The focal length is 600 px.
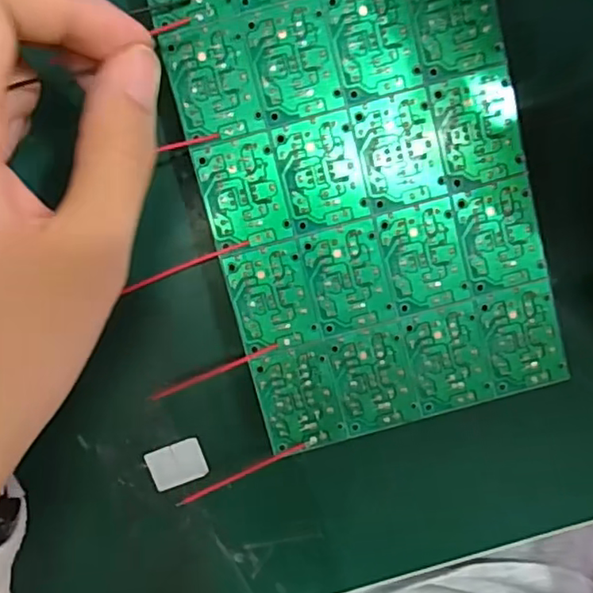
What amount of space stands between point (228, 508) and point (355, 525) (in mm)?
47

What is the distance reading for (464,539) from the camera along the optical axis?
0.236 m

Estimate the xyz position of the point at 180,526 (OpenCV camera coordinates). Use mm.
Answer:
(-43, 85, 217)

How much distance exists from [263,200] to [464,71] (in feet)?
0.244

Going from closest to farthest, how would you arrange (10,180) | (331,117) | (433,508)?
(10,180), (331,117), (433,508)

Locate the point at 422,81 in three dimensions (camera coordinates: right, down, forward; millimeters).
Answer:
(39, -67, 195)

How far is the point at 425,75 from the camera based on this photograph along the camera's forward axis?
195 millimetres

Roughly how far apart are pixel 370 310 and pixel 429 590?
0.676 feet

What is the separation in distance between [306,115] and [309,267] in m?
0.048

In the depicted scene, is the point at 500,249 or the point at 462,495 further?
the point at 462,495

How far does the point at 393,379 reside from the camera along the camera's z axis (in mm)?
204

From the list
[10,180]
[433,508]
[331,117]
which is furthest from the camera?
[433,508]

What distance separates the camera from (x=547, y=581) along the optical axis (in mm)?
333

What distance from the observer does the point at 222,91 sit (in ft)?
0.619

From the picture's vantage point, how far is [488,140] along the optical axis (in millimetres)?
199

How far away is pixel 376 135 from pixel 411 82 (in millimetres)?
19

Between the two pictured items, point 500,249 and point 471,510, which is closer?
point 500,249

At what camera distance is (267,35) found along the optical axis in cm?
18.8

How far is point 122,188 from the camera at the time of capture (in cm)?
14.7

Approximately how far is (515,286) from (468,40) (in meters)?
0.079

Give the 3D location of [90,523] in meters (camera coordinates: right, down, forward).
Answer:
(-0.076, 0.083, 0.214)

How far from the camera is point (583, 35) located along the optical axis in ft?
0.686
